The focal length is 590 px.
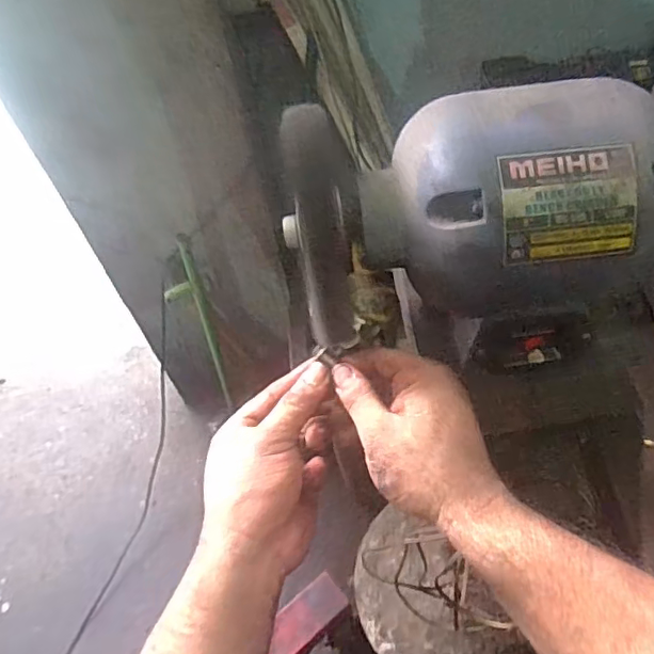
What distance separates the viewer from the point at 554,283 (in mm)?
412

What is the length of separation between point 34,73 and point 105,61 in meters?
0.139

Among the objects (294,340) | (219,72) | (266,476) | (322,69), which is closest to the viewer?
(266,476)

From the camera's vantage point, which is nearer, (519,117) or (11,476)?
(519,117)

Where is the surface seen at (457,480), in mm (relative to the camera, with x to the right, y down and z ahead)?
(72, 83, 319)

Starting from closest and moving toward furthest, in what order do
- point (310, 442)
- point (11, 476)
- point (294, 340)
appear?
point (310, 442), point (294, 340), point (11, 476)

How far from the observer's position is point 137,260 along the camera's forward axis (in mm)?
1321

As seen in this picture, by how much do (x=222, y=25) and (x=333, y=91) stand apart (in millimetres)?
258

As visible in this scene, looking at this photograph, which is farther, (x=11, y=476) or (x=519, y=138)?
(x=11, y=476)

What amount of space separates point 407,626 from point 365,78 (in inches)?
41.70

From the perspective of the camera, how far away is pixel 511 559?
301 millimetres

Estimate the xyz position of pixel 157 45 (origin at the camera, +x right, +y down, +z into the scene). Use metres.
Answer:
(-0.264, -0.450, 0.955)

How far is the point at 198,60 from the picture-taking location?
3.184 ft

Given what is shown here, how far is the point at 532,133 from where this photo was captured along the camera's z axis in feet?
1.013

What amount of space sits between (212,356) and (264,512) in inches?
44.55

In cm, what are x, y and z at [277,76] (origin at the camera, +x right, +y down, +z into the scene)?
(-8.3, -45.3, 105.8)

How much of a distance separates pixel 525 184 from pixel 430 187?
52 millimetres

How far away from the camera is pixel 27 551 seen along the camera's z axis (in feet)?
5.854

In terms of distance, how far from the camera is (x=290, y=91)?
1.081 m

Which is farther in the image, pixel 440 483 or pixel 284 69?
pixel 284 69

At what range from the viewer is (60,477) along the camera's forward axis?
1904 mm

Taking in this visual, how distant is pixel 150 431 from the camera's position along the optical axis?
194.5 cm

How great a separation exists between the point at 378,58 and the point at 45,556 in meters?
1.565
